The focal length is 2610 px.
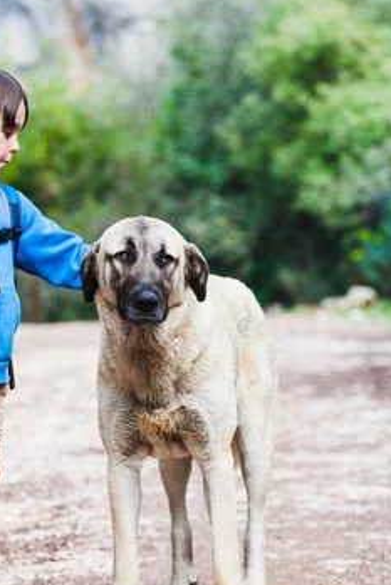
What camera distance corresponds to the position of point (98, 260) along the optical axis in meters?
8.19

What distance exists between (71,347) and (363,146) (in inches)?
617

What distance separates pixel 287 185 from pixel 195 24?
5468mm

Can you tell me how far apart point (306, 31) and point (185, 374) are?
4388cm

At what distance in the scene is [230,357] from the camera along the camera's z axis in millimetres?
8506

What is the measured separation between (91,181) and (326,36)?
28632 mm

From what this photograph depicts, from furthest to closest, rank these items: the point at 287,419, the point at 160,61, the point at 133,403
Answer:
1. the point at 160,61
2. the point at 287,419
3. the point at 133,403

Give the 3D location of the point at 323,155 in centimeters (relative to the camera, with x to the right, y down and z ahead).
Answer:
(257, -277, 5270)

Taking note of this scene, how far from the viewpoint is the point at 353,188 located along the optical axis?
4612 cm

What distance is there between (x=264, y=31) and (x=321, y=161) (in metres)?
3.93

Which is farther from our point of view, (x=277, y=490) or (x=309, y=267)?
(x=309, y=267)

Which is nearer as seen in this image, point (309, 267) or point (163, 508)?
point (163, 508)

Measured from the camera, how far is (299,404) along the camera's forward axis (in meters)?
20.6

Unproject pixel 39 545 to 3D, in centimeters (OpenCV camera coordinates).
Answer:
(-67, 109, 1124)

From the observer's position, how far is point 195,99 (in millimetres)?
61981

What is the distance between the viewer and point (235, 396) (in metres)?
8.64

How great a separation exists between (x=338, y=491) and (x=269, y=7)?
42.3m

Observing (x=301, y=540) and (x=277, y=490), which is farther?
(x=277, y=490)

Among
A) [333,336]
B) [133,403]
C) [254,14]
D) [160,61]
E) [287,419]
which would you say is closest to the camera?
[133,403]

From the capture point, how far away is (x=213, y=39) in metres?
59.9

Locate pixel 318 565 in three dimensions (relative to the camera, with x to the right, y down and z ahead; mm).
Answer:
(473, 1057, 10121)

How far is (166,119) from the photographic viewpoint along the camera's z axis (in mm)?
64969

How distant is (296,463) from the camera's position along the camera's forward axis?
15304 mm
